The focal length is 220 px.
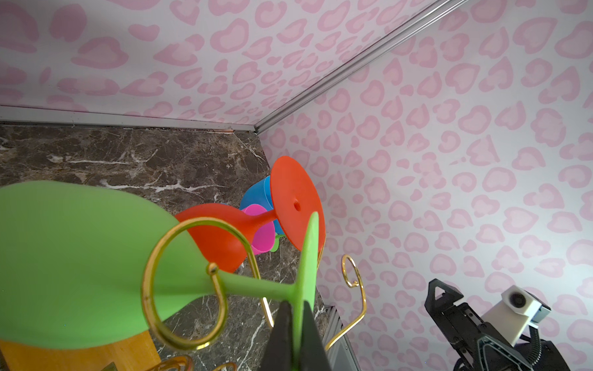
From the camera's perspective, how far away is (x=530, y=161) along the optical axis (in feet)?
1.949

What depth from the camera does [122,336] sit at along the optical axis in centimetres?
10.4

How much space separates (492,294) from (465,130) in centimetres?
47.1

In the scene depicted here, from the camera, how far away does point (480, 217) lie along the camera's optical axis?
65.9cm

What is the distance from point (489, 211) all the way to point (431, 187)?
15.7 centimetres

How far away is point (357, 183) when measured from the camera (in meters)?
0.780

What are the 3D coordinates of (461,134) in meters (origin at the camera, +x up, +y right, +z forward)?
(0.135, 0.471, 0.639)

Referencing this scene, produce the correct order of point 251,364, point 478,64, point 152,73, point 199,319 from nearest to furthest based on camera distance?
point 152,73
point 199,319
point 251,364
point 478,64

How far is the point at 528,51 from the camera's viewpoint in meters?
0.555

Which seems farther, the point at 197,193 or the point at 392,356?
the point at 392,356

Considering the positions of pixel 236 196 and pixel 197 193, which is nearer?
pixel 197 193

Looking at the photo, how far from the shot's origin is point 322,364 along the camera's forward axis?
0.202 ft

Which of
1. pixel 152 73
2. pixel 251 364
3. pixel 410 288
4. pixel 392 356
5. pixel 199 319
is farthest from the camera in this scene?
pixel 392 356

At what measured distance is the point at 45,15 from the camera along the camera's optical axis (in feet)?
0.768

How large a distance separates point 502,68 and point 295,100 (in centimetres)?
57.1

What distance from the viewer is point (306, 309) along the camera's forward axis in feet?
0.281

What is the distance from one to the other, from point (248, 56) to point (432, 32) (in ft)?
1.704

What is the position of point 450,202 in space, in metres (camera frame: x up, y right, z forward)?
(-0.047, 0.468, 0.681)

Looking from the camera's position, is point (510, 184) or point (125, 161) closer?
point (125, 161)

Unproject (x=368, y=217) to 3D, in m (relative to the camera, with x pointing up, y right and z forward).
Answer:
(-0.108, 0.253, 0.787)

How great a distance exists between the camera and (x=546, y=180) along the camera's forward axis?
1.932 ft

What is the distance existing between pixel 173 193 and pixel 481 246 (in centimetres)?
85.3

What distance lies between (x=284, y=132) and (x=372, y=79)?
341 mm
